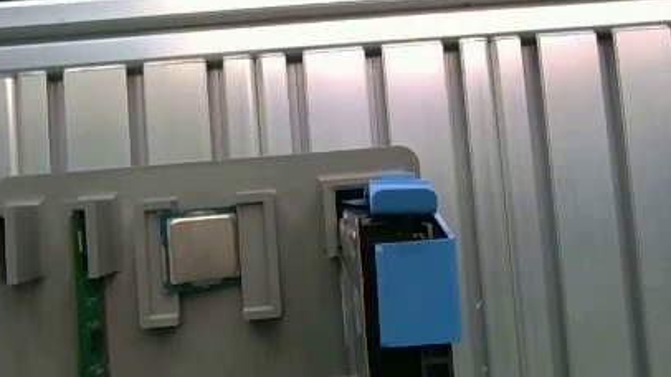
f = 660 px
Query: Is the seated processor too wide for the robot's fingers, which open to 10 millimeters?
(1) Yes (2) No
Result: 1
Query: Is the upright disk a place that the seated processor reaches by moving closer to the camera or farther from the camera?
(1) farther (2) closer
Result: 2
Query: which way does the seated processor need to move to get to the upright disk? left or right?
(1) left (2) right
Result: 2
